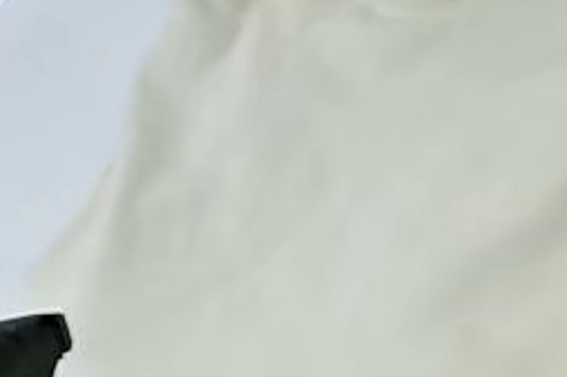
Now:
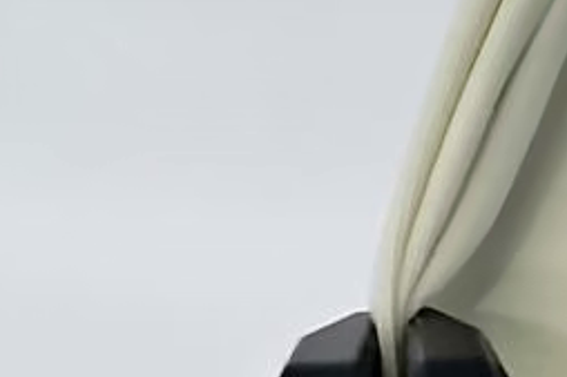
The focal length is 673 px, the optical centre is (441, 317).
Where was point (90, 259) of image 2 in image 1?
[104, 305]
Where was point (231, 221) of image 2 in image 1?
[202, 269]
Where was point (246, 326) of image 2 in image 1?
[203, 353]
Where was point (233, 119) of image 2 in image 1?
[214, 186]
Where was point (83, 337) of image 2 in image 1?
[93, 367]
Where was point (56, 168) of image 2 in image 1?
[91, 235]
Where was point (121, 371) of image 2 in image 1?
out of view
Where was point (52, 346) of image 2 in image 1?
[72, 375]
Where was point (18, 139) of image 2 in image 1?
[69, 214]
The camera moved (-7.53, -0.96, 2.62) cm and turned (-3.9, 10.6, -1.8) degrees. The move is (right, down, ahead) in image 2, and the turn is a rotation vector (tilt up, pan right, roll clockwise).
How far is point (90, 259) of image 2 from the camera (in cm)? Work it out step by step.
Same point in image 1: (104, 305)
Lens distortion: small
Corrected for the turn = (104, 305) rotated by (3.9, -10.6, 1.8) degrees = (-70, 241)
Disparity in x = -70 − 90 = -160 px
Pixels from centre = -70 − 441 = -511 px
Depth = (focal length × move right − pixels from centre × move ahead) ÷ disparity = (673 × (-7.53) − (-511) × 2.62) ÷ (-160) = (-5067.69 − (-1338.82)) ÷ (-160) = -3728.87 ÷ (-160) = 23.3 cm
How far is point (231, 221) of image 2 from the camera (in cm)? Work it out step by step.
Same point in image 1: (202, 269)
Lens distortion: small
Corrected for the turn = (202, 269) rotated by (3.9, -10.6, 1.8) degrees = (50, 206)
Disparity in x = 50 − 231 = -181 px
Pixels from centre = 50 − 441 = -391 px
Depth = (focal length × move right − pixels from centre × move ahead) ÷ disparity = (673 × (-7.53) − (-391) × 2.62) ÷ (-181) = (-5067.69 − (-1024.42)) ÷ (-181) = -4043.27 ÷ (-181) = 22.3 cm
